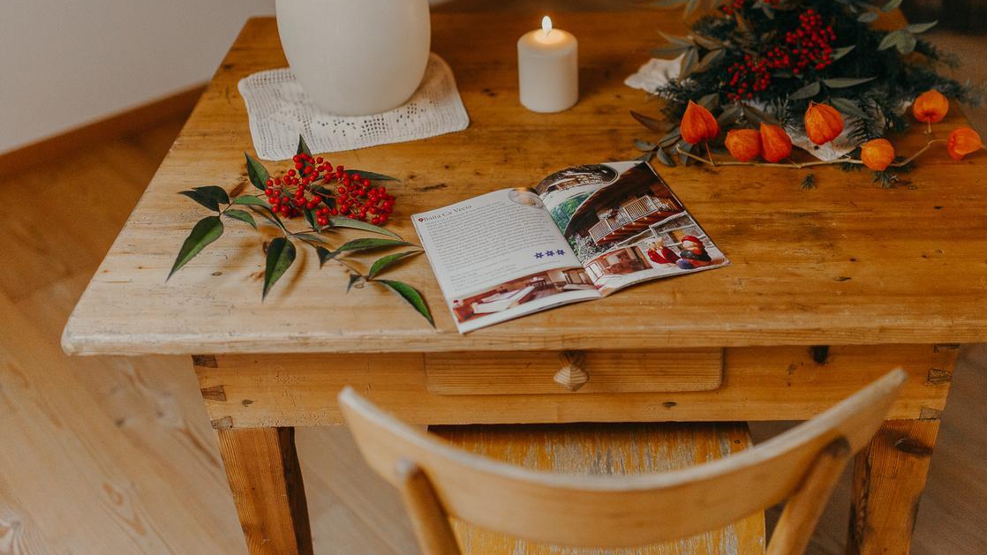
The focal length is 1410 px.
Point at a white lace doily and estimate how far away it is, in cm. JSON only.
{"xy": [346, 132], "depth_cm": 171.3}
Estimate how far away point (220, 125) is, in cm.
173.5
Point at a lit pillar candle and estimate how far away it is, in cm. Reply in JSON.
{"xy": [547, 69], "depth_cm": 171.8}
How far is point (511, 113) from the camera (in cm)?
175.6
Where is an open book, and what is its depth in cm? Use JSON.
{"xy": [560, 243], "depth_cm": 151.1}
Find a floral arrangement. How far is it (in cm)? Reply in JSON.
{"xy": [798, 74], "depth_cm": 167.1}
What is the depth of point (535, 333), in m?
1.412
